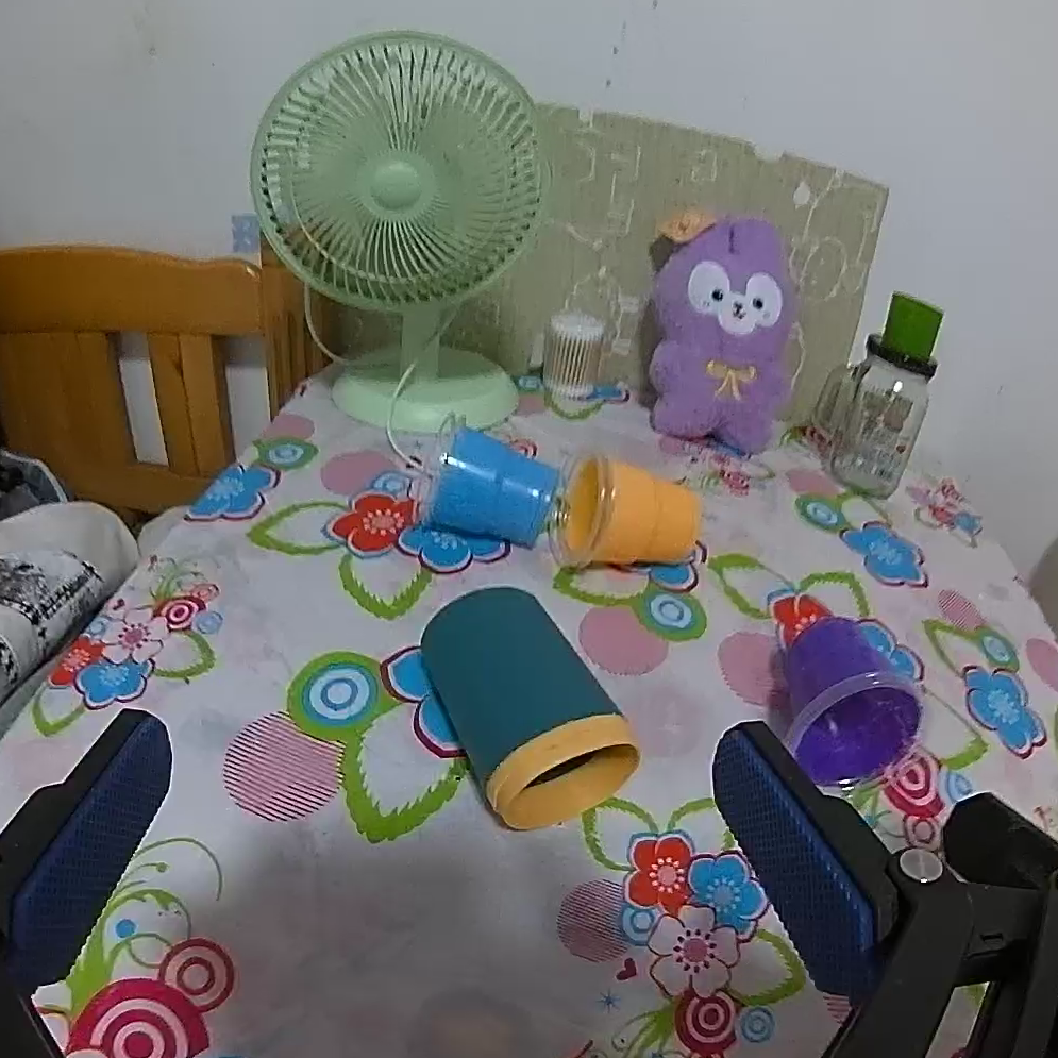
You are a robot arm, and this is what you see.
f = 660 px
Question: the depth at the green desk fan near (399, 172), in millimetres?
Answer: 390

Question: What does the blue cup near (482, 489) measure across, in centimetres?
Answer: 8.1

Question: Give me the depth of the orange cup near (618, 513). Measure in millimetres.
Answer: 374

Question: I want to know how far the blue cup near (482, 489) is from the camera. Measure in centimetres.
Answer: 40.2

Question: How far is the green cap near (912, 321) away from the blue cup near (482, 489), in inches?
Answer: 16.2

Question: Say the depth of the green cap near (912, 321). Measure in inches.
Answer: 17.0

